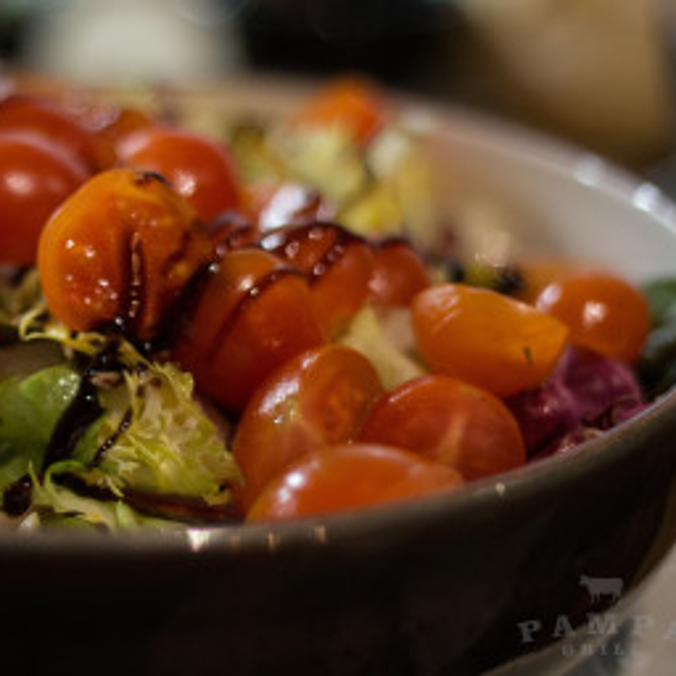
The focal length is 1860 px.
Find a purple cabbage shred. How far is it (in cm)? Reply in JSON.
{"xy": [576, 402], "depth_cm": 33.3}
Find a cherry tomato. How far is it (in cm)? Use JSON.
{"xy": [349, 481], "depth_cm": 27.6}
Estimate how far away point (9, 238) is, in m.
0.337
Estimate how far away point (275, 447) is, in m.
0.300
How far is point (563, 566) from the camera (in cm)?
28.0
